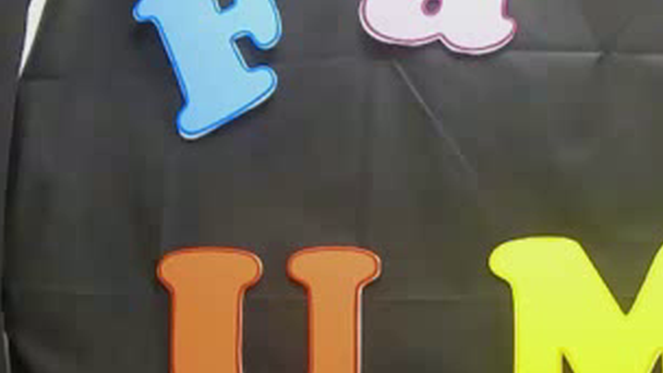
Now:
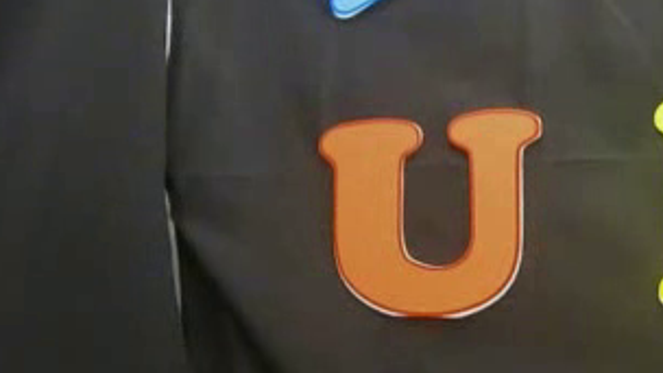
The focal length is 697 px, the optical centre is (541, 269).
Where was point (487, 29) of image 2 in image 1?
[331, 163]
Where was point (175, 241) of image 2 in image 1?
[9, 355]
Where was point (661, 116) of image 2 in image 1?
[496, 260]
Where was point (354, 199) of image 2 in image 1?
[192, 327]
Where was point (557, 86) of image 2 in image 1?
[397, 225]
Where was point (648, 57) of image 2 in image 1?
[486, 200]
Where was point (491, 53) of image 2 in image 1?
[334, 188]
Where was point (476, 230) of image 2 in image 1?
[315, 364]
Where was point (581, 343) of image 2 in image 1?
out of view
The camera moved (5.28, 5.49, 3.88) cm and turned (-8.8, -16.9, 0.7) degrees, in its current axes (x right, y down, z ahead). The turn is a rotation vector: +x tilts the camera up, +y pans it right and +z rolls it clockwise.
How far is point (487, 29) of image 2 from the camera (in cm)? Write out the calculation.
Same point in image 1: (331, 163)
Lens distortion: too large to triangulate
Estimated depth ≈ 86.0 cm
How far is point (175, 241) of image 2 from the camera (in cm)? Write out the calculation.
Same point in image 1: (9, 355)
Lens distortion: too large to triangulate
Estimated depth ≈ 96.6 cm
